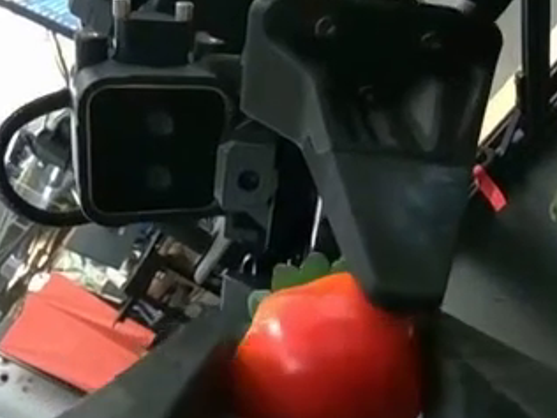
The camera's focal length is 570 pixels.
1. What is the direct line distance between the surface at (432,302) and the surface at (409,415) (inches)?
Looks like 0.8 inches.
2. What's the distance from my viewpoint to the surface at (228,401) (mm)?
94 millimeters or so.
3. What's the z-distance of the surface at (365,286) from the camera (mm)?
I'd estimate 90 millimeters.
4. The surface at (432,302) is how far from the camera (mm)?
Roughly 88 millimeters from the viewpoint.
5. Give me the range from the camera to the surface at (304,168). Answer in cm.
Roughly 17.7 centimeters from the viewpoint.
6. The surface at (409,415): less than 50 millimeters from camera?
no
